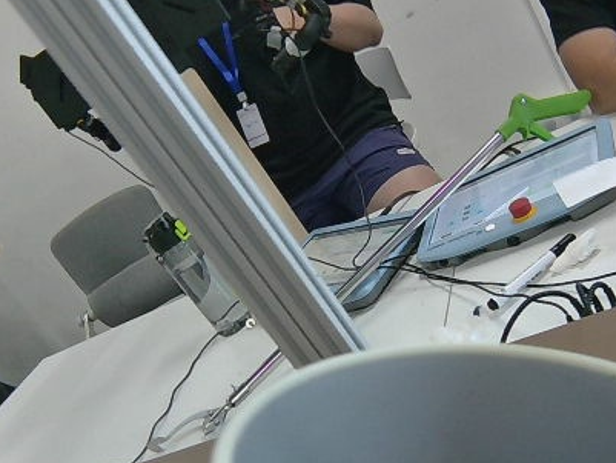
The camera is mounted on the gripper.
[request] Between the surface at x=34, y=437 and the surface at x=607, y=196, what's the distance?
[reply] 111 centimetres.
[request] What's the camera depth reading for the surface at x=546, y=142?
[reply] 106 centimetres.
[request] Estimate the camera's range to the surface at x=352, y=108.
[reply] 158 centimetres.
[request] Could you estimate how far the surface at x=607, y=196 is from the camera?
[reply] 86 centimetres.
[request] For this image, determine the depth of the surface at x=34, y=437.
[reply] 137 centimetres.
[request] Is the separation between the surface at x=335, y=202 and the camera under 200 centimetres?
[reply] Yes.
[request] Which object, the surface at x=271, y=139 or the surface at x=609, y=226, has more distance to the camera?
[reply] The surface at x=271, y=139.
